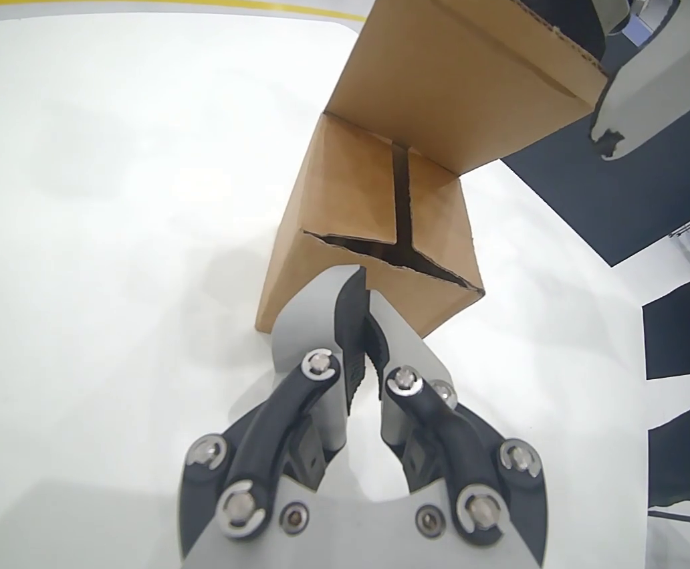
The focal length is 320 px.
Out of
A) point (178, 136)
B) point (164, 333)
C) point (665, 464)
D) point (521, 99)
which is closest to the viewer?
point (521, 99)

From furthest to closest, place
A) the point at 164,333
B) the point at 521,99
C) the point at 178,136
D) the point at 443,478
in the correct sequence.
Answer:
the point at 178,136, the point at 164,333, the point at 521,99, the point at 443,478

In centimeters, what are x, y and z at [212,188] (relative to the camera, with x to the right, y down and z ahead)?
(-8.4, -6.1, 20.9)

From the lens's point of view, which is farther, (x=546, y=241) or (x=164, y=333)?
(x=546, y=241)

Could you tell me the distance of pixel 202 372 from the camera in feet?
0.482

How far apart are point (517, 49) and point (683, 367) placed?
0.832 metres

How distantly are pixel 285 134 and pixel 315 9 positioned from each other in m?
2.957

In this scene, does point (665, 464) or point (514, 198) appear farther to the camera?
point (665, 464)

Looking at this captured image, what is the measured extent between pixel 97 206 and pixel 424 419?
192 millimetres

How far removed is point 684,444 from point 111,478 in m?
0.892

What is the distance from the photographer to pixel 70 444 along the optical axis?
0.375 feet

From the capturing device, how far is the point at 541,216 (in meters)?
0.404

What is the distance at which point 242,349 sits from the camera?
6.31 inches

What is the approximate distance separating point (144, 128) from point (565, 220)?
1066 millimetres

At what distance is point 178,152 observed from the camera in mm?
213

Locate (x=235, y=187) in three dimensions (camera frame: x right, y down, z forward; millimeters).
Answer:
(-72, -64, 217)

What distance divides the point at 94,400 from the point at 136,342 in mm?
28

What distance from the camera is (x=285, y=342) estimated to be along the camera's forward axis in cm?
9.7

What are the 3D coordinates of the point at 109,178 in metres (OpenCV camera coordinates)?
(-0.132, -0.059, 0.182)

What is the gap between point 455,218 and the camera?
15.0 centimetres

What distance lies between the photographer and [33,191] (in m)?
0.160

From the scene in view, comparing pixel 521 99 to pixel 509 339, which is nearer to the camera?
pixel 521 99

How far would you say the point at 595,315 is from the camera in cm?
32.9
